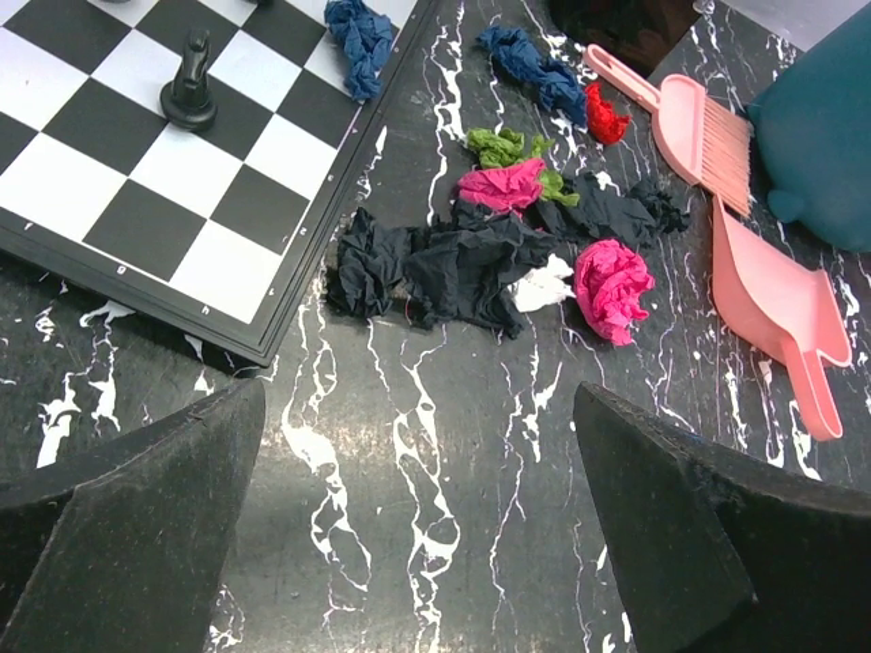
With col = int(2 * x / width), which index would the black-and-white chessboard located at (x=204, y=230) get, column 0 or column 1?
column 0
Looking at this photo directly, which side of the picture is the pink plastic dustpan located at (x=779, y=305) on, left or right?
right
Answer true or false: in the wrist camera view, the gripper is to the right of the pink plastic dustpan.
false
